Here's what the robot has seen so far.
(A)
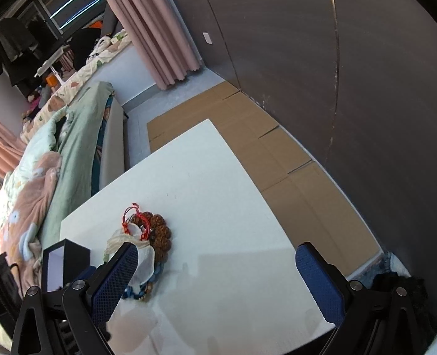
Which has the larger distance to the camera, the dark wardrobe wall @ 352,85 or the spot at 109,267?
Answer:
the dark wardrobe wall @ 352,85
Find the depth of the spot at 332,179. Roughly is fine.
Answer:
about 26 inches
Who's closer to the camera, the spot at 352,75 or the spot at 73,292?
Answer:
the spot at 73,292
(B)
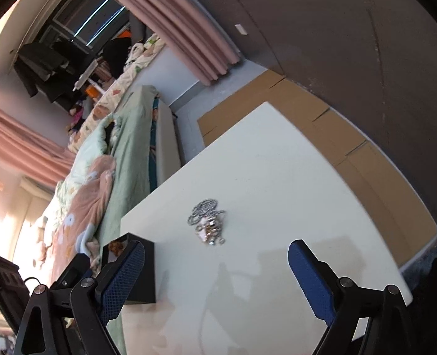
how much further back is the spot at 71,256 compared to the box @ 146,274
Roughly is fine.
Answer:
about 5 inches
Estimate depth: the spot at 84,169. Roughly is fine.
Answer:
about 32 inches
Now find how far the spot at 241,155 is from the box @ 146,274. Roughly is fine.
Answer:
about 10 inches
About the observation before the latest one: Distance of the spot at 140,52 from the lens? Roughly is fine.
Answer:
about 45 inches
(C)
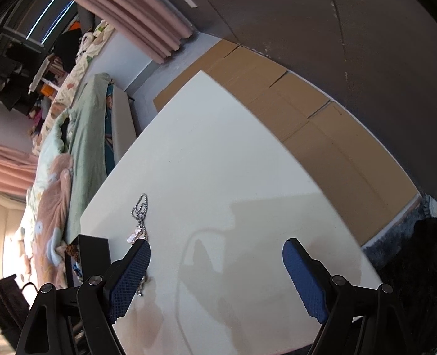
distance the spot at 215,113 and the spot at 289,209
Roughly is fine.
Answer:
about 6 inches
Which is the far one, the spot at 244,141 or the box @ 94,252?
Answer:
the box @ 94,252
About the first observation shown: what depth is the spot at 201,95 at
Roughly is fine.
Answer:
about 51 inches
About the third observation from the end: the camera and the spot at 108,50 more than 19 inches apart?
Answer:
yes
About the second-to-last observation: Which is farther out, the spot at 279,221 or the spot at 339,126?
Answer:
the spot at 339,126
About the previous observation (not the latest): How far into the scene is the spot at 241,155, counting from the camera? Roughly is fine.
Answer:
about 12 inches
